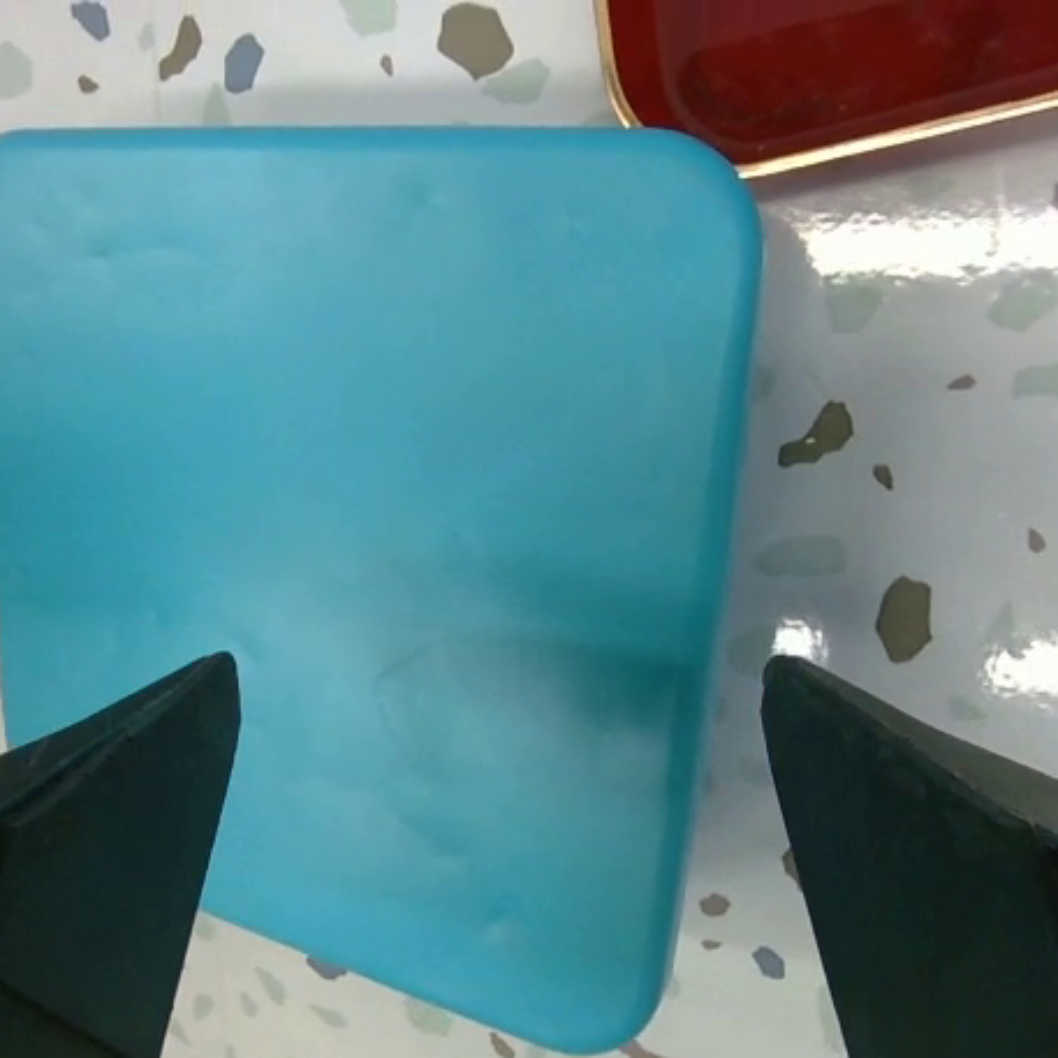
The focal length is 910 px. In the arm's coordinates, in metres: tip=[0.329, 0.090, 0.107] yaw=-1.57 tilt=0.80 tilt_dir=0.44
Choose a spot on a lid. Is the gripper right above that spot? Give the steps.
Lid: pixel (366, 415)
Spot straight below the gripper: (558, 640)
Error right in the image ≈ -0.040 m
Error up in the image ≈ 0.043 m
Image right, in the arm's axes = (cos(yaw), sin(yaw)) = (cos(-1.57), sin(-1.57)) = (0.001, -1.000)
Image up, in the arm's axes = (-sin(yaw), cos(yaw)) = (1.000, 0.001)
Move = error right × image right + error up × image up = -0.040 × (0.001, -1.000) + 0.043 × (1.000, 0.001) = (0.043, 0.040) m
New position = tip + move = (0.329, 0.090) + (0.043, 0.040) = (0.372, 0.130) m
Length of the move = √(0.043² + 0.040²) = 0.059 m
Lined up (within 0.02 m)? 0.059 ≥ 0.02, so no
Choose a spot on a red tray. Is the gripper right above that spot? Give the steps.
Red tray: pixel (783, 82)
Spot straight below the gripper: (558, 640)
Error right in the image ≈ 0.029 m
Error up in the image ≈ 0.115 m
Image right, in the arm's axes = (cos(yaw), sin(yaw)) = (cos(-1.57), sin(-1.57)) = (0.001, -1.000)
Image up, in the arm's axes = (-sin(yaw), cos(yaw)) = (1.000, 0.001)
Move = error right × image right + error up × image up = 0.029 × (0.001, -1.000) + 0.115 × (1.000, 0.001) = (0.115, -0.029) m
New position = tip + move = (0.329, 0.090) + (0.115, -0.029) = (0.444, 0.061) m
Length of the move = √(0.115² + (-0.029)²) = 0.119 m
Lined up (within 0.02 m)? 0.119 ≥ 0.02, so no
